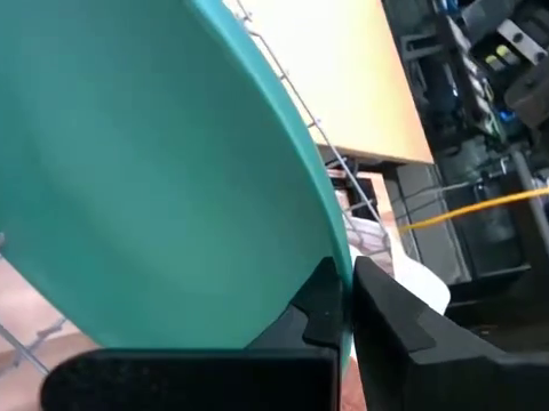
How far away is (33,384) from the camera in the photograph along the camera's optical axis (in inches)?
12.32

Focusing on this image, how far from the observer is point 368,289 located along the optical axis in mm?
78

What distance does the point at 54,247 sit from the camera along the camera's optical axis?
179 mm

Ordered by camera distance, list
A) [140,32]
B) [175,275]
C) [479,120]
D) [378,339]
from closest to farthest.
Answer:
[378,339] → [140,32] → [175,275] → [479,120]

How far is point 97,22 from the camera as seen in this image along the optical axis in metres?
0.11

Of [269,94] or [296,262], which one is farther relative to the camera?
[296,262]

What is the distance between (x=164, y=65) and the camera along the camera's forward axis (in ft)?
0.35

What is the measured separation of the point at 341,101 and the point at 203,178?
793 millimetres

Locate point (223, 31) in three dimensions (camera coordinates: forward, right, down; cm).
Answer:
(7.0, -0.9, -3.3)

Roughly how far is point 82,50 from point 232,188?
0.06 metres

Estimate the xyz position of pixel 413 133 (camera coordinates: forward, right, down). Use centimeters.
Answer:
(115.0, 44.3, -23.1)

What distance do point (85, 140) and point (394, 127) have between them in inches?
40.18

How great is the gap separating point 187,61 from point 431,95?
3003mm

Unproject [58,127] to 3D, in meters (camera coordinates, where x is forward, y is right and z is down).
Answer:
(0.143, -0.080, -0.029)

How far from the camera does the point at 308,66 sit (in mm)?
801

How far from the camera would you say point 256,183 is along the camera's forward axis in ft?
0.38

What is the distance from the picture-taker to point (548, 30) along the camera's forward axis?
232 millimetres

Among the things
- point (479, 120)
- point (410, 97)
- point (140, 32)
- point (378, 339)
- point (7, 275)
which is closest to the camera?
point (378, 339)

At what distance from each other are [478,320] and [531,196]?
13.23 inches

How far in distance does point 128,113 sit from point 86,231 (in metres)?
0.07

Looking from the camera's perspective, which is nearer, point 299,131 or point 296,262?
point 299,131

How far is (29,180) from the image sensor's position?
16.3 cm

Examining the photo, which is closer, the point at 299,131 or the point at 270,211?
the point at 299,131
